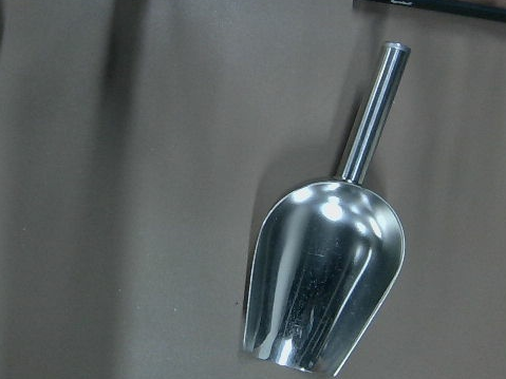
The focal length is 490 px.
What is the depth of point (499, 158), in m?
0.37
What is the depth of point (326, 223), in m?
0.33
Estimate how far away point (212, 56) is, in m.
0.36
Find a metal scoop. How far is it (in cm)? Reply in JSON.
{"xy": [330, 244], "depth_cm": 33.3}
